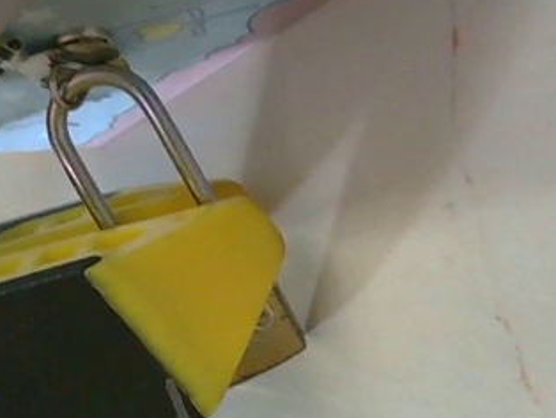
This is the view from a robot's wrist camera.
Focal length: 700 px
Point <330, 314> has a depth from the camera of 0.15 metres.
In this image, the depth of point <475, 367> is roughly 0.12 metres.
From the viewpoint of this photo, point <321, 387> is 0.15 metres away.
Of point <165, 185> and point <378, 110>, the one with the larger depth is point <165, 185>.
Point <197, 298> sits 0.12 metres from the camera.
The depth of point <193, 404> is 0.12 metres.
